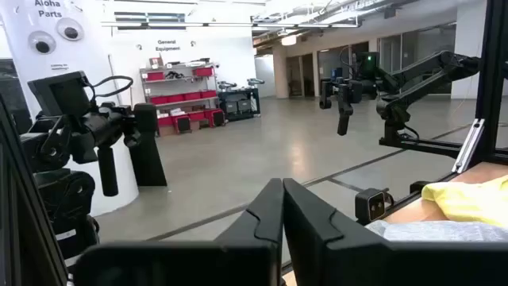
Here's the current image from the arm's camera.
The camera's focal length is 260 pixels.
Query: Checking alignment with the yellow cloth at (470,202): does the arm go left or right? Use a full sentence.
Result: From the hand's current position, the yellow cloth at (470,202) is to the right.
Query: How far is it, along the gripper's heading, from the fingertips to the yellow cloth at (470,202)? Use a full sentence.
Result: Moving straight along its axis, the tool tip reaches the level of the yellow cloth at (470,202) after 229 millimeters.
